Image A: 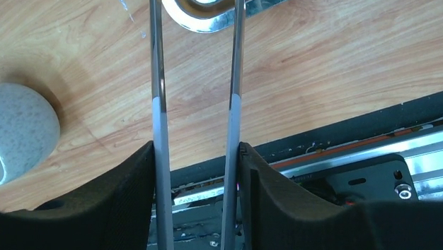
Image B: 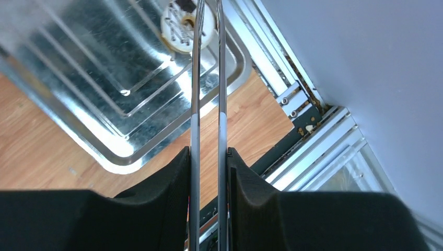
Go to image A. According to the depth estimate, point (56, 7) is 27 cm from the camera.
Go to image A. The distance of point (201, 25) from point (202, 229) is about 26 cm.
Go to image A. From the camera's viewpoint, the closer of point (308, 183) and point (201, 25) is point (201, 25).
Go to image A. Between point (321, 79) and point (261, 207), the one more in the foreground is point (261, 207).
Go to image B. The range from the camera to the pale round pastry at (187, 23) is 28 cm.
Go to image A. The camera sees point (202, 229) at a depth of 39 cm.
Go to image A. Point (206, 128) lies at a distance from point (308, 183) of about 11 cm.
